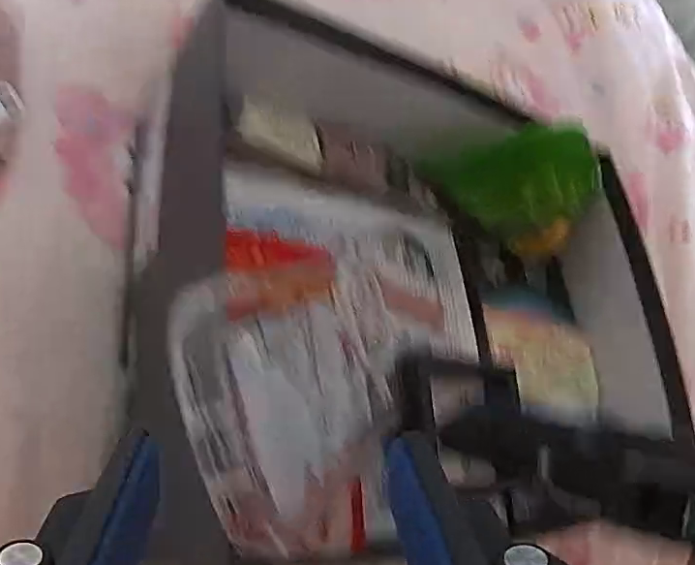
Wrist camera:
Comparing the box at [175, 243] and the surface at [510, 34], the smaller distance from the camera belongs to the box at [175, 243].
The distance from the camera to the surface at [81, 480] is 0.212 m.
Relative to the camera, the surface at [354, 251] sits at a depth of 0.297 m.
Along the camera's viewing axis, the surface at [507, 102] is 0.327 m out.
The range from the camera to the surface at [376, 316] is 0.288 m.
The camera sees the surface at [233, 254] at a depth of 0.254 m.
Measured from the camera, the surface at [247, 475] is 0.147 m away.
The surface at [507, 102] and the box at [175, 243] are 0.217 m apart.
